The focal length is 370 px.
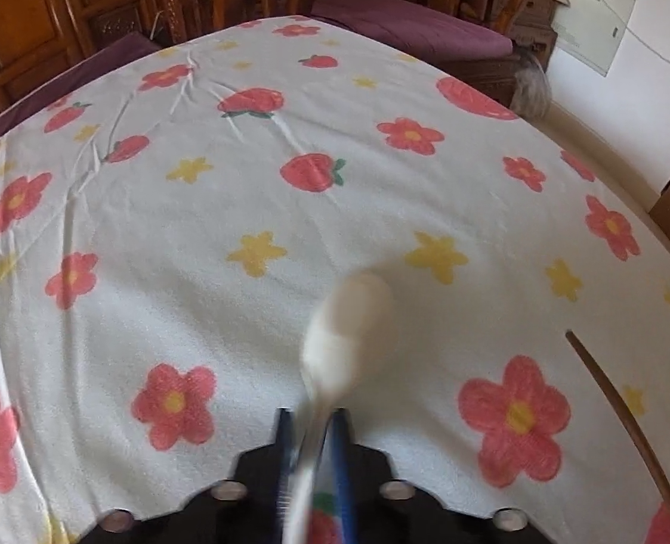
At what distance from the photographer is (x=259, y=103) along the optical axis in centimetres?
24.9

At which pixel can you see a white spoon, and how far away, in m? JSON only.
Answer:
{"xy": [346, 335], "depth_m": 0.124}

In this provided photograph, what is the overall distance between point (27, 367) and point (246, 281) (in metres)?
0.117

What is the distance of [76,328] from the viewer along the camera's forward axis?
137mm

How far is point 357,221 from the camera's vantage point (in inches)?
7.07

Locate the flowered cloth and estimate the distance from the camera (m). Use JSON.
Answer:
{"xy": [194, 233], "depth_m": 0.171}

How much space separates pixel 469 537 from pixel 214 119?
266 mm

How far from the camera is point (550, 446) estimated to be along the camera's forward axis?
11.9 centimetres

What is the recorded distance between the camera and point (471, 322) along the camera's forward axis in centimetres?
15.1

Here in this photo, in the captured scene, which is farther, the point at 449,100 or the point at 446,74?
the point at 446,74

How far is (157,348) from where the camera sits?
0.135 meters

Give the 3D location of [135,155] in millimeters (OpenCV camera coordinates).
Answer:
(-130, -83, 211)

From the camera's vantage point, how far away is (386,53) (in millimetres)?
327

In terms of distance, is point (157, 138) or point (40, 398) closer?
point (40, 398)

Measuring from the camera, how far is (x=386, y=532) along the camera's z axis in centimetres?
6.2

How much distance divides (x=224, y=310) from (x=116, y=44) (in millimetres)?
924

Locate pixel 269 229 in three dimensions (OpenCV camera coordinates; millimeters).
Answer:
(-31, -21, 174)

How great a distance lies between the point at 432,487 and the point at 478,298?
0.279ft
